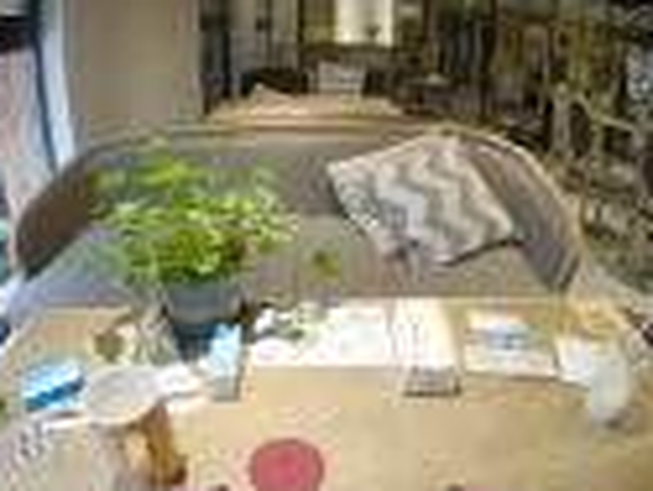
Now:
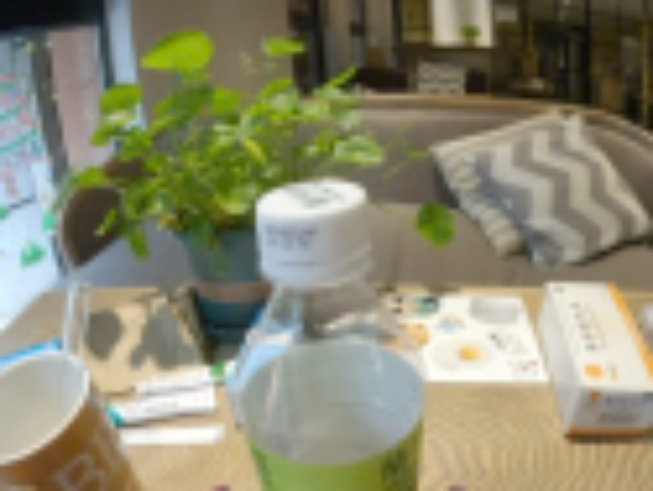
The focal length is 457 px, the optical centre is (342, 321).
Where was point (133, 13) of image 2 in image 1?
[65, 35]
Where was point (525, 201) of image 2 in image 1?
[402, 214]
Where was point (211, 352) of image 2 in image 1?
[185, 354]
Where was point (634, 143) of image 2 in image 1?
[506, 158]
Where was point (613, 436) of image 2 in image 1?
[433, 393]
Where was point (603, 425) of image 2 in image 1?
[425, 387]
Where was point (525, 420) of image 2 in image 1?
[379, 385]
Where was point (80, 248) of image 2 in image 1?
[30, 262]
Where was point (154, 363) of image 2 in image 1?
[149, 363]
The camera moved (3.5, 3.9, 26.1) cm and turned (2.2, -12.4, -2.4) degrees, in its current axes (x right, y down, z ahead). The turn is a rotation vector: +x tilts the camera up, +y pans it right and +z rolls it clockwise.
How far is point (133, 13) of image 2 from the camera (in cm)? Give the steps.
Same point in image 1: (65, 35)
Lens distortion: too large to triangulate
Estimated depth: about 130.6 cm
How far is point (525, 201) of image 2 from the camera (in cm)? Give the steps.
Same point in image 1: (402, 214)
Lens distortion: too large to triangulate
Estimated depth: about 105.4 cm
